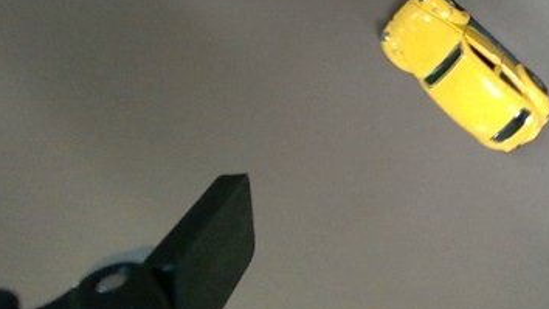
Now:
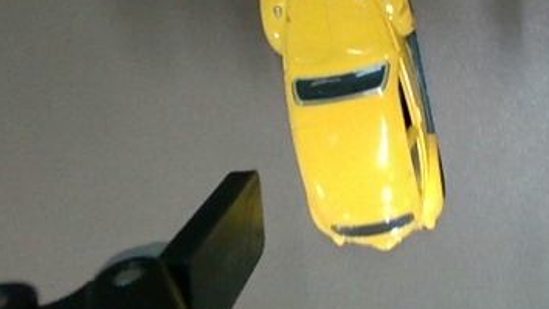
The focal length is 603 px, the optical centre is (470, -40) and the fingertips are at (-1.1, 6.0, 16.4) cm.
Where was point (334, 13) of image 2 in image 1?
[420, 35]
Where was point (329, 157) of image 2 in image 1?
[467, 105]
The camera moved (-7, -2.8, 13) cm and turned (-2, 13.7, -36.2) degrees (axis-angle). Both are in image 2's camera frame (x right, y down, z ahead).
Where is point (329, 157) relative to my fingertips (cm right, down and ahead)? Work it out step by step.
Match in image 1: (467, 105)
Lens distortion: small
With the camera's turn undone = (467, 105) rotated by (2, -13.7, 36.2) degrees = (247, 14)
Parallax in y = 14 - 157 = -143 px
Pixels from centre = 14 - (-40) = 54 px
Depth = (focal length × move down - pixels from centre × move ahead) / parallax = (603 × (-2.8) - 54 × 13) / (-143) = (-1688.4 - 702) / (-143) = -2390.4 / (-143) = 16.7 cm
Right of the camera = (x - centre x) × depth / focal length = (329 - 470) × 16.7 / 603 = -3.9 cm
Down from the camera = (y - centre y) × depth / focal length = (157 - (-40)) × 16.7 / 603 = 5.5 cm
Offset = (right, down, depth) - fingertips = (-3.9, 5.5, 16.7) - (-1.1, 6.0, 16.4) = (-2.8, -0.5, 0.3) cm
Is that point where the fingertips would close? maybe
